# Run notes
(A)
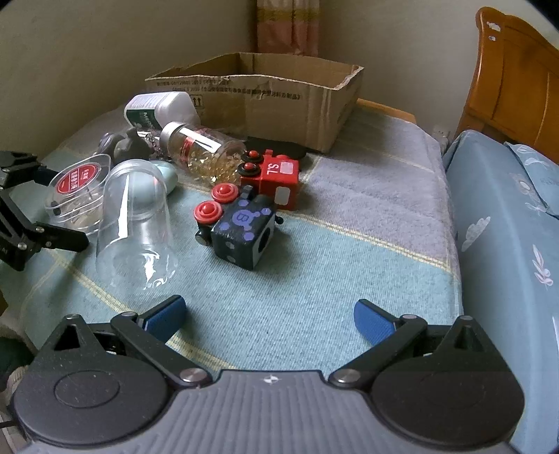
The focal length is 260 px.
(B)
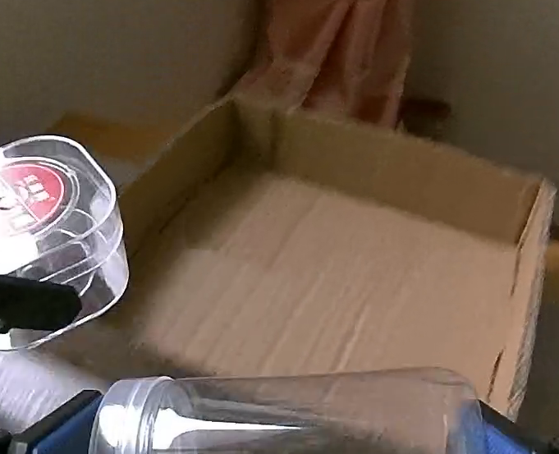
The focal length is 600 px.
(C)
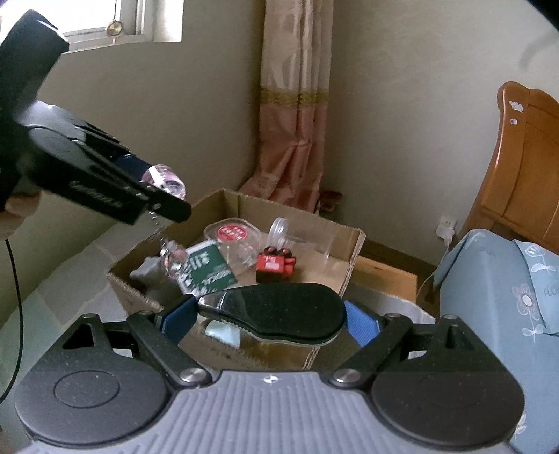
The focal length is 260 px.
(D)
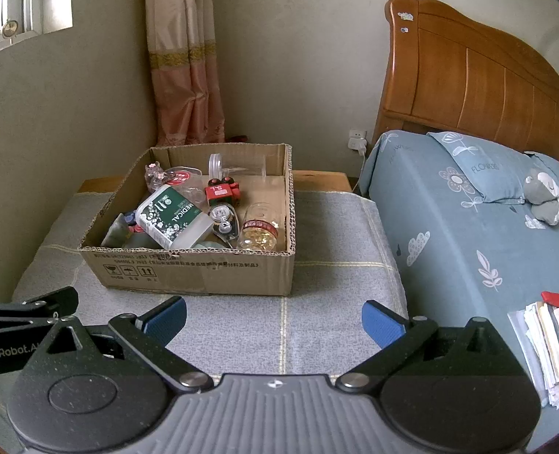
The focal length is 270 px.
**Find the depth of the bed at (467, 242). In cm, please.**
Around 56.0cm

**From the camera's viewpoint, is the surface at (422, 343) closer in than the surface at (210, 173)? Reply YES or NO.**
YES

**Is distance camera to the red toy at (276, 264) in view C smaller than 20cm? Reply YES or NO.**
NO

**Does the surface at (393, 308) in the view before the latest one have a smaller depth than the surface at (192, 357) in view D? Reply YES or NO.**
NO

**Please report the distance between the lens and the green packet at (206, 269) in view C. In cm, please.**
Around 28.7cm

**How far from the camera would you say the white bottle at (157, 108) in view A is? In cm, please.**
Around 23.7cm

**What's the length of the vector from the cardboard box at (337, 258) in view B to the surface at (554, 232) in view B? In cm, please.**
Around 104.9cm

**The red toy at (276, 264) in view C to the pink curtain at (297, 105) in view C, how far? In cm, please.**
Around 63.5cm

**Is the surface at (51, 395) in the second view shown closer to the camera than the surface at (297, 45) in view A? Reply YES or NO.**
YES

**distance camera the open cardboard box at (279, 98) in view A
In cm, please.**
Around 23.7cm

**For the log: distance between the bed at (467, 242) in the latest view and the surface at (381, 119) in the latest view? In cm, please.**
Around 67.0cm

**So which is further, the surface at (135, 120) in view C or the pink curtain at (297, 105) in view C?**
The pink curtain at (297, 105) in view C

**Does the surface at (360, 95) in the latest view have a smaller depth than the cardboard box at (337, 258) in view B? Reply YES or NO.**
NO

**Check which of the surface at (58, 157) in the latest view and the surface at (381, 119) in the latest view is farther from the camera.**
The surface at (381, 119) in the latest view

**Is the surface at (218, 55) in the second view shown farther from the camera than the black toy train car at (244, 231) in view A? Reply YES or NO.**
YES

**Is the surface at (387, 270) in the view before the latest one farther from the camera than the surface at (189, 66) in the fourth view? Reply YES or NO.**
NO

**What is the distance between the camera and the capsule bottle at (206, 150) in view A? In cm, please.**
Around 20.5cm

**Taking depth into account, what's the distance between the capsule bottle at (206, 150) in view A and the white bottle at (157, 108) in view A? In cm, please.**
Around 9.9cm

